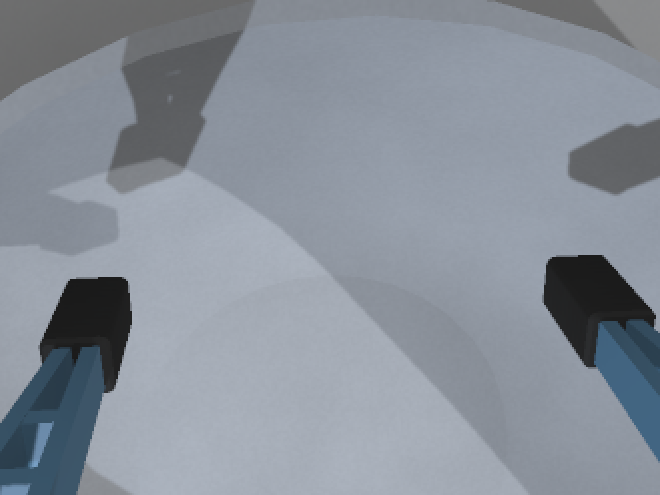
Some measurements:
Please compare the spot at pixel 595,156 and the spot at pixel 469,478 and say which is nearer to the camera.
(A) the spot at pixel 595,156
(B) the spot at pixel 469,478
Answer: A
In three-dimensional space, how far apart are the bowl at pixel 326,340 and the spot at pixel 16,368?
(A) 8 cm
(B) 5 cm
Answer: B
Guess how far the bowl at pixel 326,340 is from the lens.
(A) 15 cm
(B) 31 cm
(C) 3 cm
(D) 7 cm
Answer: A
